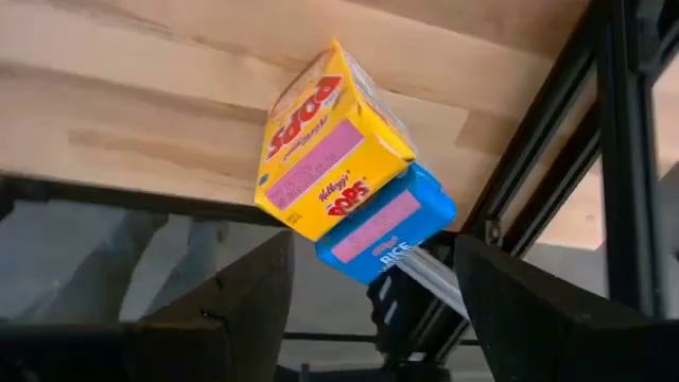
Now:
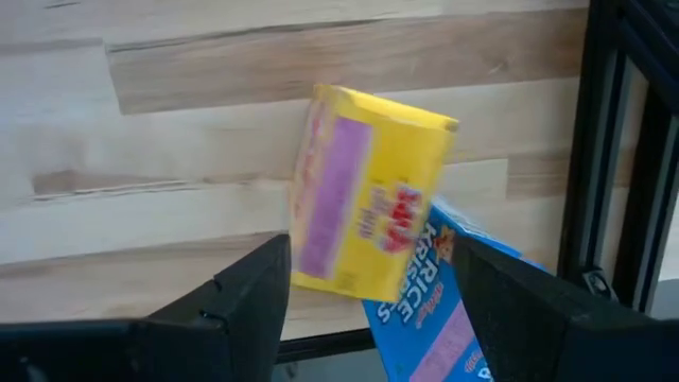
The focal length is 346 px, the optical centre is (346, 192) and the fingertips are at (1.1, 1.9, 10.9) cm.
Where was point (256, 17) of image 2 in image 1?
out of view
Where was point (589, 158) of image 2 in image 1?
[531, 133]
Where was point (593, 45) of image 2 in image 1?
[575, 40]
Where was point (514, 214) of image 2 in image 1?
[456, 159]
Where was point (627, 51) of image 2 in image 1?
[597, 54]
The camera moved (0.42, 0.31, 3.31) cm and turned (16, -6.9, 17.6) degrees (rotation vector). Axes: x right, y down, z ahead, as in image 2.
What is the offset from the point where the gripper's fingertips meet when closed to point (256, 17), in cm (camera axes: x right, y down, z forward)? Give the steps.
In image 1: out of view, so can't triangulate
Depth: about 20.5 cm
Right of the camera = (x - centre x) * depth / focal length = (256 - 346) * 20.5 / 346 = -5.3 cm
Down from the camera = (y - centre y) * depth / focal length = (17 - 192) * 20.5 / 346 = -10.4 cm
From the fingertips = (right, down, depth) - fingertips = (-5.3, -10.4, 20.5) - (1.1, 1.9, 10.9) = (-6.4, -12.3, 9.6) cm
If I closed now, would that point be between the fingertips? no
